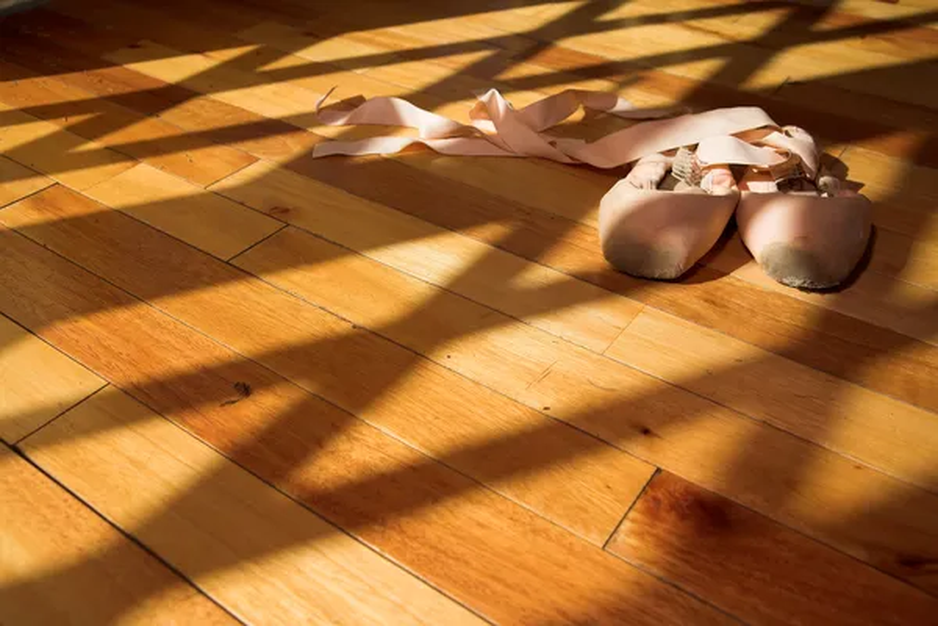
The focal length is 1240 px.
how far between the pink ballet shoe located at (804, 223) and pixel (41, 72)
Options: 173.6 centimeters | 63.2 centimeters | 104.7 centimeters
63.2 centimeters
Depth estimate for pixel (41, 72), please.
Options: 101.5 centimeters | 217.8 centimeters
101.5 centimeters
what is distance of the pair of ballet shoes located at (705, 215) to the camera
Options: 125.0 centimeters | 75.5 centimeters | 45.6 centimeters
75.5 centimeters
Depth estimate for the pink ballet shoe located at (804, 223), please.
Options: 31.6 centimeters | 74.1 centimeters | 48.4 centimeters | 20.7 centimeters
74.1 centimeters
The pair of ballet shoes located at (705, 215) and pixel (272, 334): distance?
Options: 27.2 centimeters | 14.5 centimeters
27.2 centimeters
